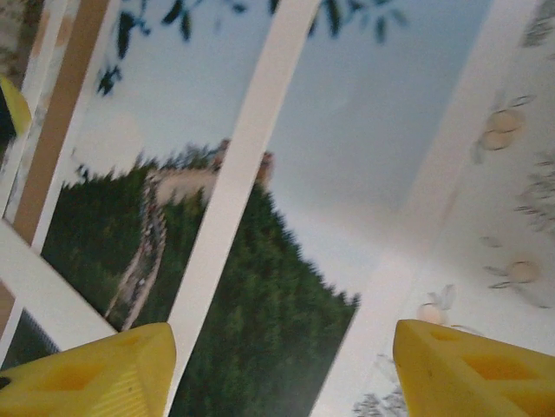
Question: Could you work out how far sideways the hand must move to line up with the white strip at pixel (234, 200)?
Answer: left: 0.03 m

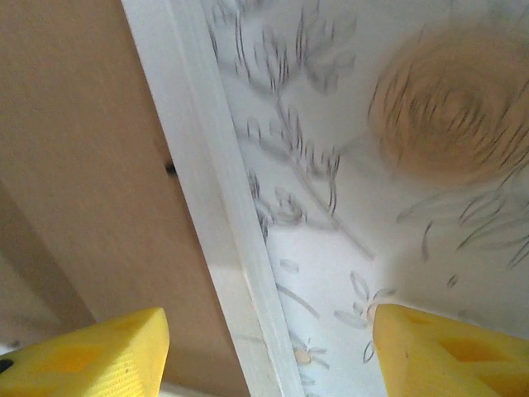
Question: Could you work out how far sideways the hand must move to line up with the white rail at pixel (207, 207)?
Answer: left: 0.02 m

